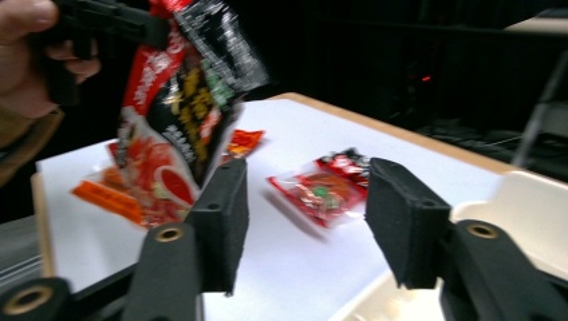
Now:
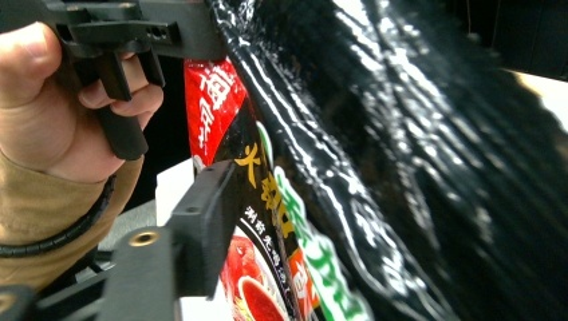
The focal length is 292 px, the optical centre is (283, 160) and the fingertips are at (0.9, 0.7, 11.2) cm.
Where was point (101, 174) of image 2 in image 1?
[33, 112]
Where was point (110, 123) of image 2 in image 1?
[55, 75]
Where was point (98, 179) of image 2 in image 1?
[29, 116]
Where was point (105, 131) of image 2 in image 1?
[47, 80]
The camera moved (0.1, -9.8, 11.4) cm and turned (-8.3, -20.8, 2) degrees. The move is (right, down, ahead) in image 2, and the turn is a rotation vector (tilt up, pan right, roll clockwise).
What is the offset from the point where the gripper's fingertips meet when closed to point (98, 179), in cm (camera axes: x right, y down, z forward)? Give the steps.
Match in image 1: (29, 116)
Lens distortion: small
Corrected for the turn = (29, 116) rotated by (8.3, 20.8, -2) degrees = (170, 90)
Shift in y = 90 - 179 = -89 px
Pixels from centre = 90 - 160 = -70 px
Depth = (focal length * move down - pixels from centre * move ahead) / shift = (292 * (-9.8) - (-70) * 11.4) / (-89) = (-2861.6 - (-798)) / (-89) = -2063.6 / (-89) = 23.2 cm
Right of the camera ≈ -14.9 cm
Down from the camera ≈ 1.6 cm
Offset = (right, down, depth) - fingertips = (-14.9, 1.6, 23.2) - (0.9, 0.7, 11.2) = (-15.8, 0.9, 12.0) cm
Between the fingers? no
